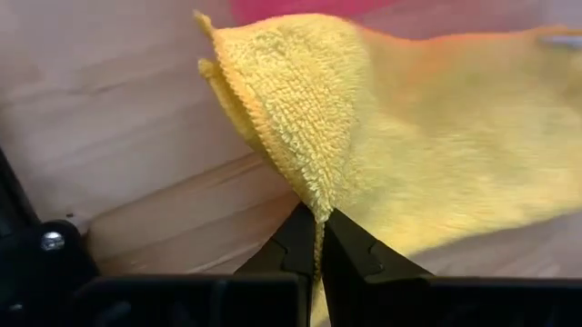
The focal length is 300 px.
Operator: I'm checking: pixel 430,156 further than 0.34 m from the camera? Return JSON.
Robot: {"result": false}
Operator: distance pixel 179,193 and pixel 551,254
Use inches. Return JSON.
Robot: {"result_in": 12.5}
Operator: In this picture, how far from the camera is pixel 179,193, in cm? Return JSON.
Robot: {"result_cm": 19.1}
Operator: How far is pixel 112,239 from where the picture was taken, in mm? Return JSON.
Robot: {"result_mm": 185}
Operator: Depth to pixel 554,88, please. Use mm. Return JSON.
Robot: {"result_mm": 218}
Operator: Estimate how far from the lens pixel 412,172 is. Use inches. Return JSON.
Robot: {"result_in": 7.9}
